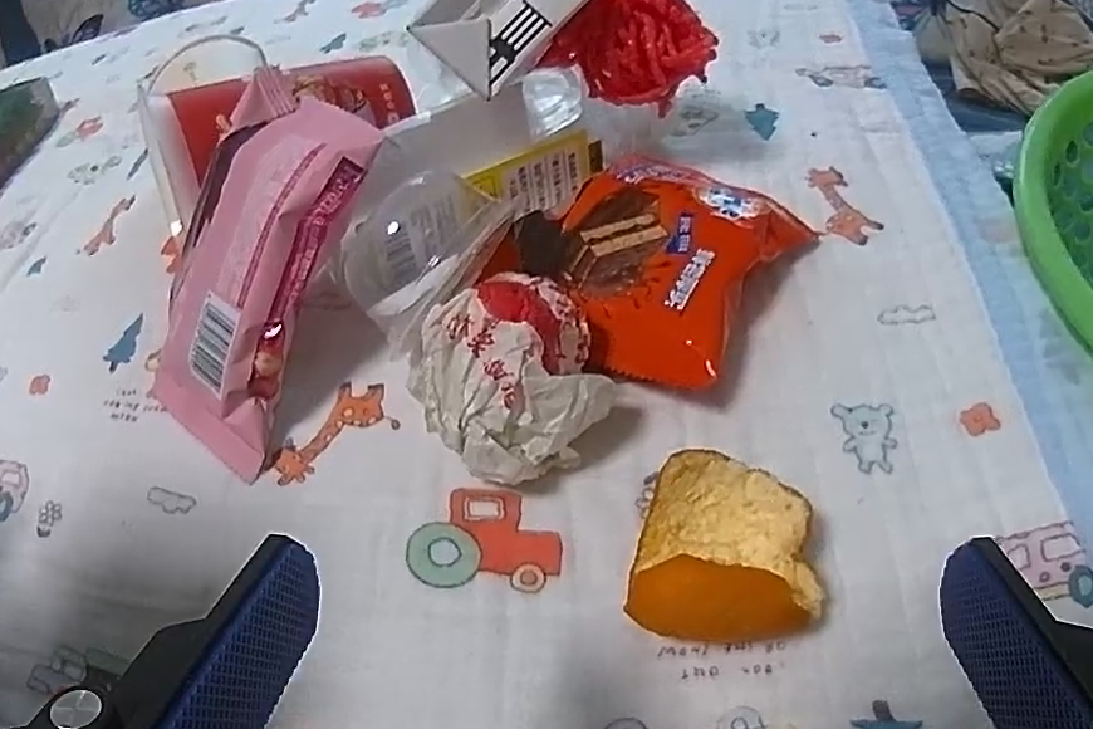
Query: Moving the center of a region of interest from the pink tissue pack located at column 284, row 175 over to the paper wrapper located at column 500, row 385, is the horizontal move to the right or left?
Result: right
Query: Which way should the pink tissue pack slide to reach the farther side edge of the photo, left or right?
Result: right
